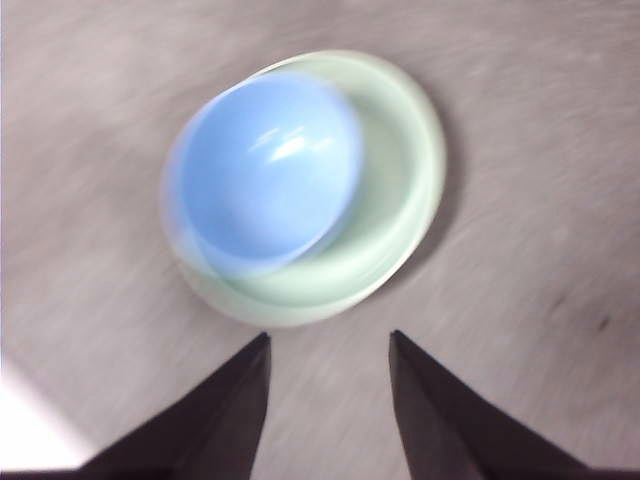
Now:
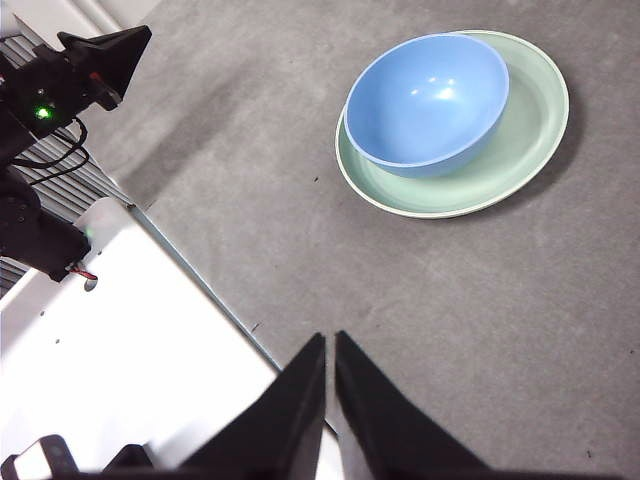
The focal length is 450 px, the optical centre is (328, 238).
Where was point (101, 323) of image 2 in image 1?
out of view
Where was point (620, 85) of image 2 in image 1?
[498, 99]
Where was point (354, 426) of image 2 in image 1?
on the gripper
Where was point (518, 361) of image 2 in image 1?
out of view
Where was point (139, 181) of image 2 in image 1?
out of view
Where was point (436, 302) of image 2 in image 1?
[335, 422]
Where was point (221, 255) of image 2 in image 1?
[74, 391]
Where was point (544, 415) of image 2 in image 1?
out of view
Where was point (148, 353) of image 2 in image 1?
out of view
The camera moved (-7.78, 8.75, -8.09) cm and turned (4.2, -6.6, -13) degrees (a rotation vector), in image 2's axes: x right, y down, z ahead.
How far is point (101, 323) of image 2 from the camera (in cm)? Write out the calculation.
Match in image 1: out of view, so can't triangulate
Depth by eye: about 47.5 cm
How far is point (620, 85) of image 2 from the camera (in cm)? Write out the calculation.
Match in image 1: (498, 99)
Lens distortion: small
Without the rotation = (498, 99) rotated by (-4.2, 6.6, 13) degrees = (581, 177)
Shift in y = 177 - 85 = 92 px
Pixels from centre = 177 - 238 = -61 px
Depth = (focal length * move down - pixels from centre * move ahead) / shift = (450 * 8.75 - (-61) * (-8.09)) / 92 = (3937.5 - 493.49) / 92 = 3444.01 / 92 = 37.4 cm
